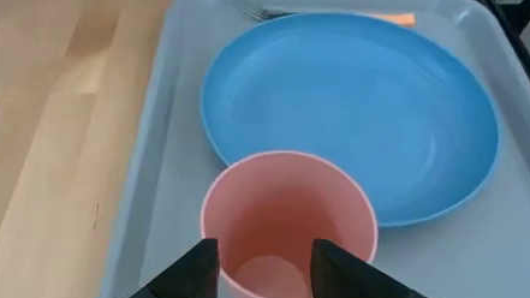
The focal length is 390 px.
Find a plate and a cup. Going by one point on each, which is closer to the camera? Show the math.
Plate: at (333, 85), depth ~ 39.4 cm
Cup: at (285, 200), depth ~ 23.3 cm
Comparison: 23.3 < 39.4
Closer: cup
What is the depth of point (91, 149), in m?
0.354
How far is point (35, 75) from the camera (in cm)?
41.0
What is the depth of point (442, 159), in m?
0.337
